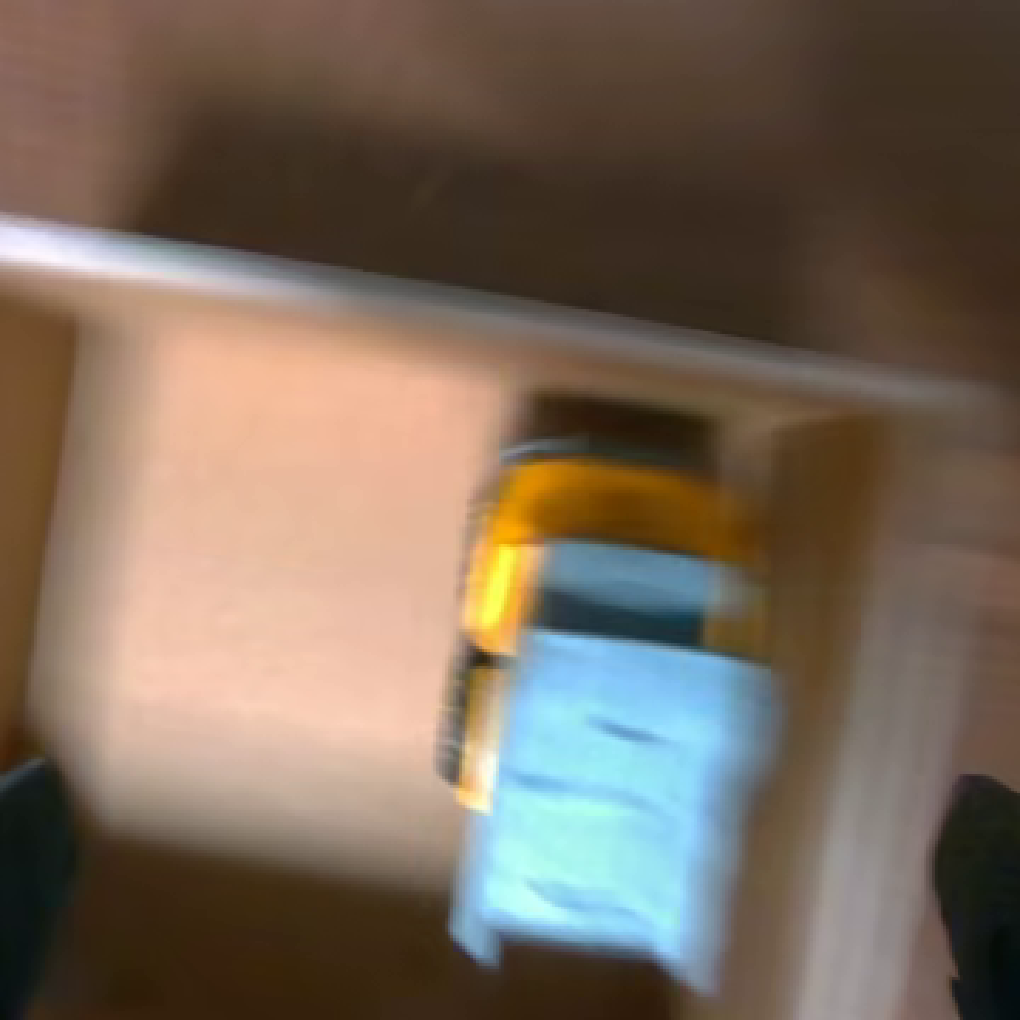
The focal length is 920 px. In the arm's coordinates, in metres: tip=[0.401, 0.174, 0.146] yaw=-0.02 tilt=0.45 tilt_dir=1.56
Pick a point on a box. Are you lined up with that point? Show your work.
Box: pixel (106, 457)
Where the gripper would land: (494, 696)
Error right in the image ~ -0.106 m
Error up in the image ~ 0.051 m
Image right, in the arm's axes = (cos(yaw), sin(yaw)) = (cos(-0.02), sin(-0.02)) = (1.000, -0.020)
Image up, in the arm's axes = (-sin(yaw), cos(yaw)) = (0.020, 1.000)
Move = error right * image right + error up * image up = -0.106 * (1.000, -0.020) + 0.051 * (0.020, 1.000) = (-0.105, 0.053) m
Goal = tip + move = (0.401, 0.174) + (-0.105, 0.053) = (0.296, 0.227) m
Distance to move = sqrt((-0.105)**2 + 0.053**2) = 0.118 m
Lined up (within 0.02 m)? 0.118 >= 0.02, so no
